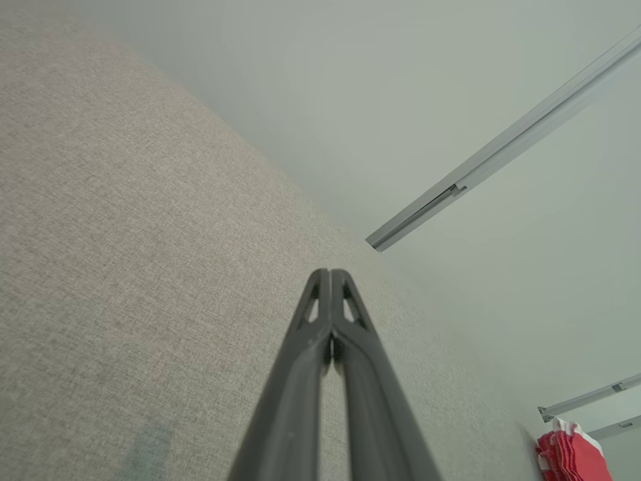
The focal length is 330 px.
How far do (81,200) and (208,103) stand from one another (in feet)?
1.885

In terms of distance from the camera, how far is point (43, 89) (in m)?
0.237

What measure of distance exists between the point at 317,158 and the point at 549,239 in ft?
2.100

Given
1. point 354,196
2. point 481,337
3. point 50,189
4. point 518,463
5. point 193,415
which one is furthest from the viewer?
point 481,337

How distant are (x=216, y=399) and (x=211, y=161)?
226 millimetres

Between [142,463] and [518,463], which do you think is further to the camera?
[518,463]

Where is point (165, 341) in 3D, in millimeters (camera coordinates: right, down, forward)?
(-86, 56, 182)

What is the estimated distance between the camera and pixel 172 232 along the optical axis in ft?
0.774

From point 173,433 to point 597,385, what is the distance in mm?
1499

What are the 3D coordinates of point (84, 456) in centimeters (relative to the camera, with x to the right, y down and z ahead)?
(-9.9, 9.0, 13.2)

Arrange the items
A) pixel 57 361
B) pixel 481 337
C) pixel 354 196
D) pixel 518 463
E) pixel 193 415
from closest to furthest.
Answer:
1. pixel 57 361
2. pixel 193 415
3. pixel 518 463
4. pixel 354 196
5. pixel 481 337

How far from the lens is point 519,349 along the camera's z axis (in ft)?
3.383

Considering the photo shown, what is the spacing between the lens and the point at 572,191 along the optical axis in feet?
2.467

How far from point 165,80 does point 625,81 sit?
833mm

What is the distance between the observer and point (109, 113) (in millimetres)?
272

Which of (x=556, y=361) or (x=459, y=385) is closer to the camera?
(x=459, y=385)

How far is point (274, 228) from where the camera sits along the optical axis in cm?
32.5

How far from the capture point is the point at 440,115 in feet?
2.257

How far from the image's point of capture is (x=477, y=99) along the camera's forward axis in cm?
66.7

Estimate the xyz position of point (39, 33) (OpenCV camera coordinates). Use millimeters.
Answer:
(-230, -170, 271)

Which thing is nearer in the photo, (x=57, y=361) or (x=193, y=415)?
(x=57, y=361)

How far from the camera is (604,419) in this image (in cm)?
106.0

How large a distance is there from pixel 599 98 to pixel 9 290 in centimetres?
91.5
